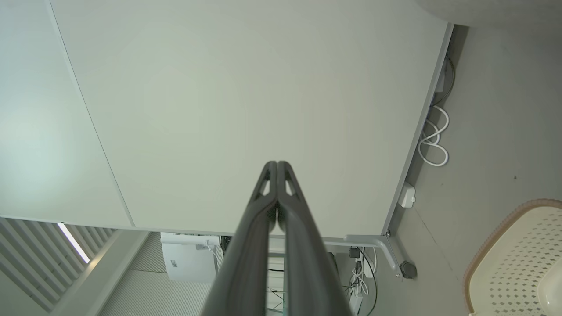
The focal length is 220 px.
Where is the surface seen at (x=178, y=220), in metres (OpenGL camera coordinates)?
(-0.465, -0.295, -0.989)

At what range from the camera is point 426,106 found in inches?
27.32

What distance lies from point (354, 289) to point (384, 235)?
786mm

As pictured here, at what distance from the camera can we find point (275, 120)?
2.418 ft

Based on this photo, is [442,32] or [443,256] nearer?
[442,32]

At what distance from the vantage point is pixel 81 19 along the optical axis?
0.59m

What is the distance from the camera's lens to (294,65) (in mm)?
650

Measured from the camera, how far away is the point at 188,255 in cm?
133.5

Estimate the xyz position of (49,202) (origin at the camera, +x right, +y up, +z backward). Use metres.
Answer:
(-1.076, -0.213, -0.959)

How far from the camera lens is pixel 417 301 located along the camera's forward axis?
2.687 feet

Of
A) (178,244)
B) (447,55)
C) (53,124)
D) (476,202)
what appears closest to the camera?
(476,202)

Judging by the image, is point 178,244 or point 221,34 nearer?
point 221,34

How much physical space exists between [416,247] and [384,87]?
2.111 ft

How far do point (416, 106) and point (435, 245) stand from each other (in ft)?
1.59

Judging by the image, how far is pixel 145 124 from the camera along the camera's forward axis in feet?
2.48

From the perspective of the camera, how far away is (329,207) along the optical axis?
919 mm

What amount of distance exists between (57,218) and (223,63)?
1116 mm

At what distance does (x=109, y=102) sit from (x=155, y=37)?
11.36 inches

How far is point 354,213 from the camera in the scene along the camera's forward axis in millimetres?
929

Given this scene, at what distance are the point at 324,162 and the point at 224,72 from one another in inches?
18.28

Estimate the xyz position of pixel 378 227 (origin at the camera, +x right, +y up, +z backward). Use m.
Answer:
(0.453, -0.322, -0.970)

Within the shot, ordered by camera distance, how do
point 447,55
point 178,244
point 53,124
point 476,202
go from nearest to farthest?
point 476,202, point 447,55, point 53,124, point 178,244

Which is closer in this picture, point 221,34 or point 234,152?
point 221,34
